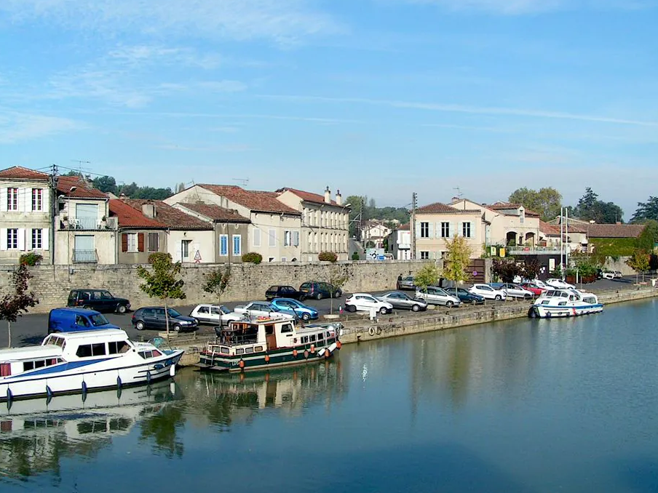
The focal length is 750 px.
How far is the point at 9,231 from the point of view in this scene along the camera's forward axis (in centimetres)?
4204

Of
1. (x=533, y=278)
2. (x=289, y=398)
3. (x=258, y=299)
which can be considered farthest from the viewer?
(x=533, y=278)

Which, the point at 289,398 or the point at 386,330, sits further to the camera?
the point at 386,330

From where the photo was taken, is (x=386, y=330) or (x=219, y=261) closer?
(x=386, y=330)

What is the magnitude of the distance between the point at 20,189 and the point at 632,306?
48.2m

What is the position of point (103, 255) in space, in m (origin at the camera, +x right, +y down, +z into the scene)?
(-13.36, 0.55, 45.09)

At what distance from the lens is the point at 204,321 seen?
3800 cm

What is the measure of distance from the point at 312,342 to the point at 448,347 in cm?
923

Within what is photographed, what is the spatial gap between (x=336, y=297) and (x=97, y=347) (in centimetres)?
2523

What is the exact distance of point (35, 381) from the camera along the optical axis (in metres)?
25.3

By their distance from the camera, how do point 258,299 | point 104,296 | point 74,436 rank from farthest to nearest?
1. point 258,299
2. point 104,296
3. point 74,436

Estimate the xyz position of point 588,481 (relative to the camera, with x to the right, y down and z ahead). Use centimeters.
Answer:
(662, 601, 1904)

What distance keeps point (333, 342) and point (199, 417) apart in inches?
407

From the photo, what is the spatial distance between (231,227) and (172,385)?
2674 centimetres

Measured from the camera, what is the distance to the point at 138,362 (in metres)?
27.4

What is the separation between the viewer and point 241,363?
3060cm

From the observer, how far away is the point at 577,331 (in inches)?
1831

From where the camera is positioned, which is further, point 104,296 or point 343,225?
point 343,225

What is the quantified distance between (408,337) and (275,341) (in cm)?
1171

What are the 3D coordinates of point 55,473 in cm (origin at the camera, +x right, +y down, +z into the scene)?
(-713, 592, 1977)

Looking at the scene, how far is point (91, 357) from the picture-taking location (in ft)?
87.3

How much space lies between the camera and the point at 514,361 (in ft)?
116

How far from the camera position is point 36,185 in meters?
42.4
